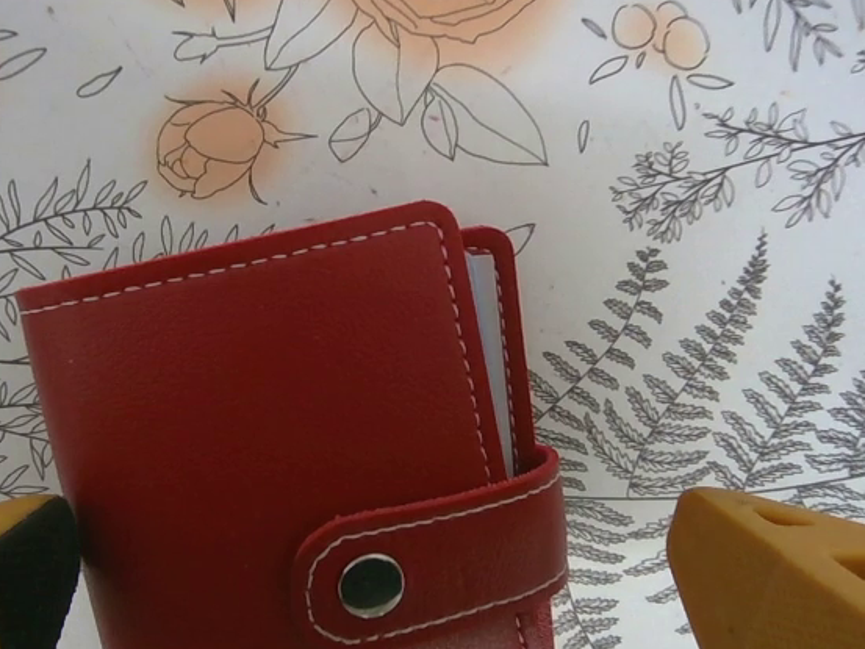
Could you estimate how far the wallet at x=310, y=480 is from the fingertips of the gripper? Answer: 0.012 m
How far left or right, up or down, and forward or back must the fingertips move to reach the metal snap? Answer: 0.000 m to the right, then 0.004 m down, then 0.008 m back
